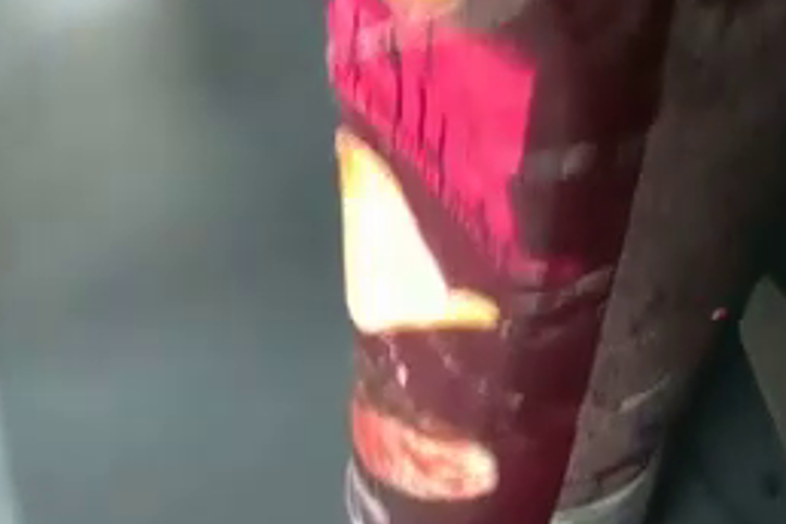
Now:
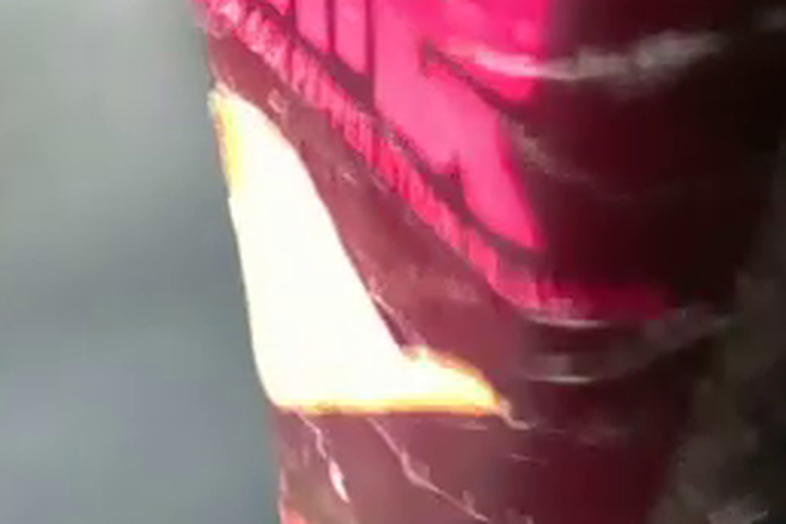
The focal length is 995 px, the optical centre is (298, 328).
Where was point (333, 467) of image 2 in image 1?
[400, 366]
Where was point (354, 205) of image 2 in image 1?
[428, 199]
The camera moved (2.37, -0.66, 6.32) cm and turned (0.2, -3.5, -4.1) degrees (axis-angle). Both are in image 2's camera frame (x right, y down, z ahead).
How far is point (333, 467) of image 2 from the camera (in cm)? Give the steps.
In image 1: (400, 366)
Lens distortion: small
Without the rotation = (400, 366) rotated by (-0.2, 3.5, 4.1) degrees = (459, 379)
Parallax in x = 459 − 333 = 126 px
Pixels from centre = 459 − 298 = 161 px
Depth = (focal length × move right − pixels from centre × move ahead) / parallax = (995 × 2.37 − 161 × 6.32) / 126 = (2358.15 − 1017.52) / 126 = 1340.63 / 126 = 10.6 cm
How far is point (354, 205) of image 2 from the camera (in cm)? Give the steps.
In image 1: (428, 199)
Lens distortion: small
Without the rotation = (428, 199) rotated by (-0.2, 3.5, 4.1) degrees = (499, 213)
Parallax in x = 499 − 354 = 145 px
Pixels from centre = 499 − 298 = 201 px
Depth = (focal length × move right − pixels from centre × move ahead) / parallax = (995 × 2.37 − 201 × 6.32) / 145 = (2358.15 − 1270.32) / 145 = 1087.83 / 145 = 7.5 cm
